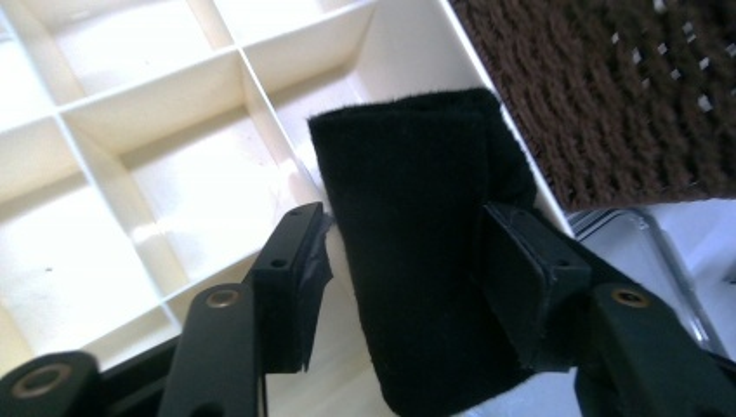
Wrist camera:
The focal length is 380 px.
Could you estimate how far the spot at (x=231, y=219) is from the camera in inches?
6.4 inches, roughly.
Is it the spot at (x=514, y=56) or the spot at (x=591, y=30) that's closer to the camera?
The closer one is the spot at (x=591, y=30).
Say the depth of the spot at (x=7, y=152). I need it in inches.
4.4 inches from the camera.
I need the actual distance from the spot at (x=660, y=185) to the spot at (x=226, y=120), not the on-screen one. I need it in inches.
About 7.3 inches.
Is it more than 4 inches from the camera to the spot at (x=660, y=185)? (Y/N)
Y
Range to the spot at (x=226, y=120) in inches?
The depth is 6.6 inches.
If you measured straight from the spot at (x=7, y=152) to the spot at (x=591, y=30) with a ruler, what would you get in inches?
Best guess: 8.3 inches.
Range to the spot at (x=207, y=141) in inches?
Approximately 6.4 inches.
